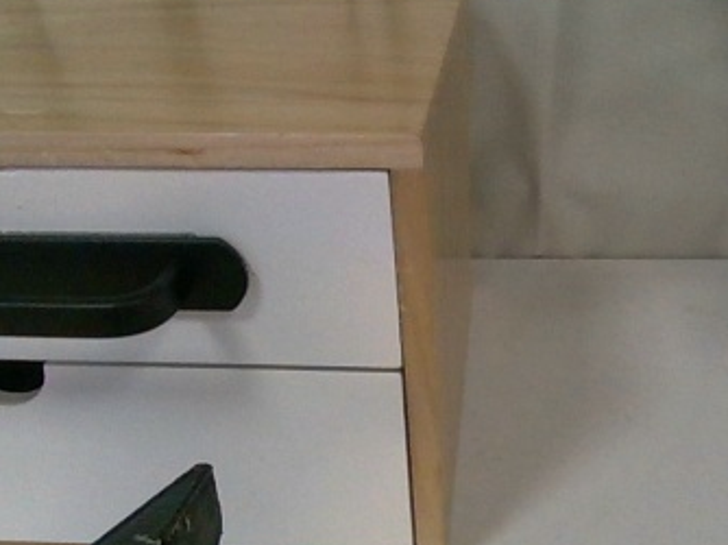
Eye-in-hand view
how much further does the gripper need to advance to be level with the drawer at pixel (314, 232)
Report lengths in inches.
8
Give the lateral move that would center the gripper on the drawer at pixel (314, 232). Report lengths in inches.
3 to the left
